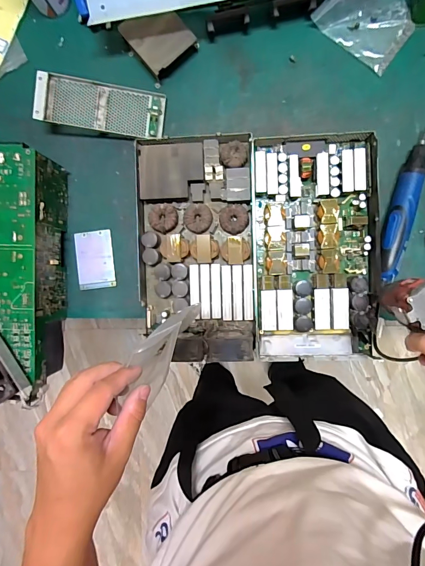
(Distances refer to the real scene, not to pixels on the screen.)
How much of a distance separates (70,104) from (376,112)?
54.7 cm

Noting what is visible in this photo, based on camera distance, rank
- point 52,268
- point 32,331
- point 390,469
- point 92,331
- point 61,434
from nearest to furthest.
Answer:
1. point 61,434
2. point 390,469
3. point 32,331
4. point 52,268
5. point 92,331

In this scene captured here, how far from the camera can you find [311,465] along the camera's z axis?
0.370 m

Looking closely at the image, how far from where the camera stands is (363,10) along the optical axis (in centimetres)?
59.7

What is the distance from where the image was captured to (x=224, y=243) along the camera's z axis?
2.073ft

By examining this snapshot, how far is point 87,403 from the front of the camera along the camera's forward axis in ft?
0.912

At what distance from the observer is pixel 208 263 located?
0.606 m

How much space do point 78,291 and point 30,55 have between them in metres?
0.458

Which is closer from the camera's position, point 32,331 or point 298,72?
point 32,331

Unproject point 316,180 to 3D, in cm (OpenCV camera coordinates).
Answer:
(18.3, -17.9, 60.2)

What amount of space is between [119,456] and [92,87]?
61.5 centimetres

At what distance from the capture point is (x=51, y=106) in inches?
23.90

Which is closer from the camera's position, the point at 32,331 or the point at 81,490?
the point at 81,490

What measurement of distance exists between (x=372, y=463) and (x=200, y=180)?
505 millimetres

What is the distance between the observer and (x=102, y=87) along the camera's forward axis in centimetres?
62.2

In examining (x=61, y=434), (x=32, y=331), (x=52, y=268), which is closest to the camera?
(x=61, y=434)

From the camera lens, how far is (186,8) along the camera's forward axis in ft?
2.025

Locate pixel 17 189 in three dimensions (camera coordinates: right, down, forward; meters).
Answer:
(-0.310, -0.149, 0.546)

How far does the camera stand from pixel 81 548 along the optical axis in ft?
0.893

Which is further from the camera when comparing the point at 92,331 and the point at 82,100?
the point at 92,331

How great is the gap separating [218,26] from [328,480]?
2.343ft

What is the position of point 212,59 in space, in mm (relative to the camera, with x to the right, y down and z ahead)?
(1, -413, 633)

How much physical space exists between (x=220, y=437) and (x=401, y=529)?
0.243 metres
